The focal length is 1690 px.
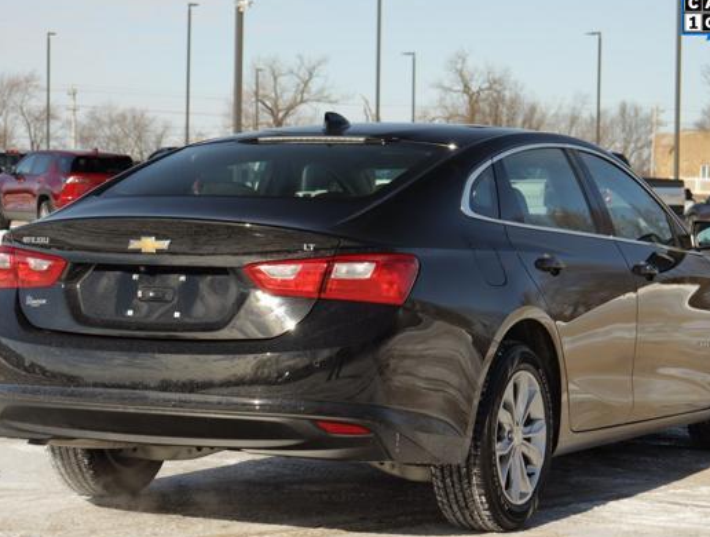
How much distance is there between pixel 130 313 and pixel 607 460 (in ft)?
10.7

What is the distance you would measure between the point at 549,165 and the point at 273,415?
2.12 metres

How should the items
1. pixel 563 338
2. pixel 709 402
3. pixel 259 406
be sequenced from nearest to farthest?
pixel 259 406
pixel 563 338
pixel 709 402

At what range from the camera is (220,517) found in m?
6.51

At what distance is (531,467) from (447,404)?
77 cm

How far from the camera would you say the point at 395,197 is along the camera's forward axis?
19.9 feet

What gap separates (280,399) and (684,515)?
6.51ft

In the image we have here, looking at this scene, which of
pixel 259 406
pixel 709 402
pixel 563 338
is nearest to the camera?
pixel 259 406

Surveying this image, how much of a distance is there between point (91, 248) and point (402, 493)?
6.31 feet

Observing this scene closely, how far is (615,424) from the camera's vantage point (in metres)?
7.29

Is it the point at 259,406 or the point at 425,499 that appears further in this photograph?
the point at 425,499

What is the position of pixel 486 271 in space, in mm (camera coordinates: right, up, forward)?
(479, -13, 6181)

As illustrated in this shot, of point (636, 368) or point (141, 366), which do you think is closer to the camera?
point (141, 366)

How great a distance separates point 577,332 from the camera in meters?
6.82

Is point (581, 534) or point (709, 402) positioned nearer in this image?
point (581, 534)

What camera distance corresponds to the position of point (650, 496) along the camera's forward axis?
7203 mm

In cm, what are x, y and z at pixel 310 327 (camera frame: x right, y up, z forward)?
(-15, -19, 563)

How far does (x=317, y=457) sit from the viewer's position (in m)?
5.76

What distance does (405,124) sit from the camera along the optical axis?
711cm

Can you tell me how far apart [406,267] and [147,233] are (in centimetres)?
90

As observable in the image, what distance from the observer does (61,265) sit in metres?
6.01

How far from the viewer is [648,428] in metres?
7.70

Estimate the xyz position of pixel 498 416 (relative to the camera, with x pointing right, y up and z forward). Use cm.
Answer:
(53, -54, 621)
